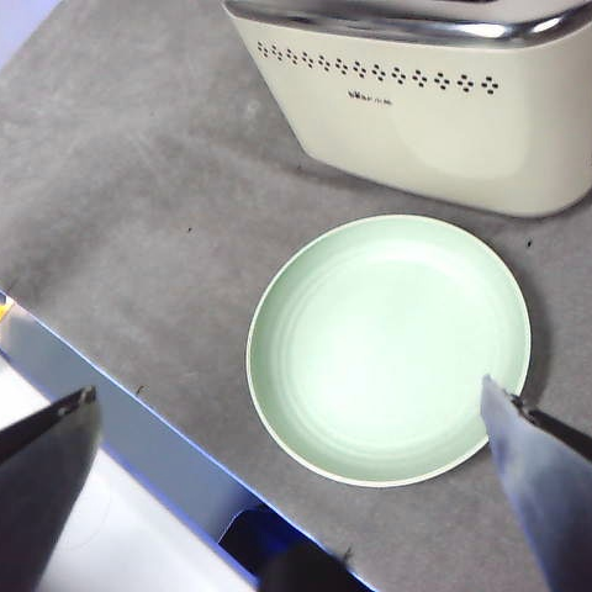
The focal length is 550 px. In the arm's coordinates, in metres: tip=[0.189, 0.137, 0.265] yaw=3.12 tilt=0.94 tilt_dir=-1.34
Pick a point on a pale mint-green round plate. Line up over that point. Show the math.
Pale mint-green round plate: at (379, 332)
Going straight down, the gripper lands at: (428, 538)
Offset right in the image ≈ -0.019 m
Offset up in the image ≈ 0.139 m
Image right, in the arm's axes = (cos(yaw), sin(yaw)) = (cos(3.12), sin(3.12)) = (-1.000, 0.022)
Image up, in the arm's axes = (-sin(yaw), cos(yaw)) = (-0.022, -1.000)
Move = offset right × image right + offset up × image up = -0.019 × (-1.000, 0.022) + 0.139 × (-0.022, -1.000) = (0.016, -0.139) m
New position = tip + move = (0.189, 0.137) + (0.016, -0.139) = (0.205, -0.002) m
Length of the move = √(0.016² + (-0.139)²) = 0.140 m
Lined up before the move (within 0.02 m)? 0.140 ≥ 0.02, so no
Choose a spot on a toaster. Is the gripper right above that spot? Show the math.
Toaster: at (486, 104)
Going straight down, the gripper lands at: (428, 538)
Offset right in the image ≈ 0.072 m
Offset up in the image ≈ 0.202 m
Image right, in the arm's axes = (cos(yaw), sin(yaw)) = (cos(3.12), sin(3.12)) = (-1.000, 0.022)
Image up, in the arm's axes = (-sin(yaw), cos(yaw)) = (-0.022, -1.000)
Move = offset right × image right + offset up × image up = 0.072 × (-1.000, 0.022) + 0.202 × (-0.022, -1.000) = (-0.076, -0.200) m
New position = tip + move = (0.189, 0.137) + (-0.076, -0.200) = (0.113, -0.063) m
Length of the move = √((-0.076)² + (-0.200)²) = 0.214 m
Lined up (within 0.02 m)? 0.214 ≥ 0.02, so no
